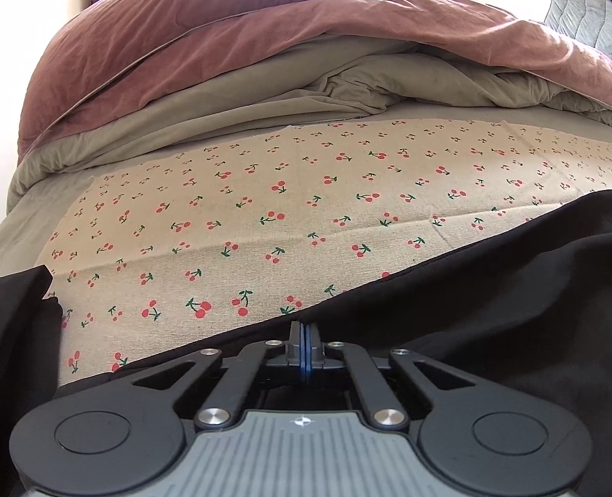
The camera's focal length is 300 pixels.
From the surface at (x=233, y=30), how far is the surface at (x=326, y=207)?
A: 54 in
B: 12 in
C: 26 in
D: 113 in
B

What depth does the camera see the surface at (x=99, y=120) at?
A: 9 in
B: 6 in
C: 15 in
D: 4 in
C

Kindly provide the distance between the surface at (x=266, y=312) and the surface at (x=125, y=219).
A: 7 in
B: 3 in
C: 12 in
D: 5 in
A

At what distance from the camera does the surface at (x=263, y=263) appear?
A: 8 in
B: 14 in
A

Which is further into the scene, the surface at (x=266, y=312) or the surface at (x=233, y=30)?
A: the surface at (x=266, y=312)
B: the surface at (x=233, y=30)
B

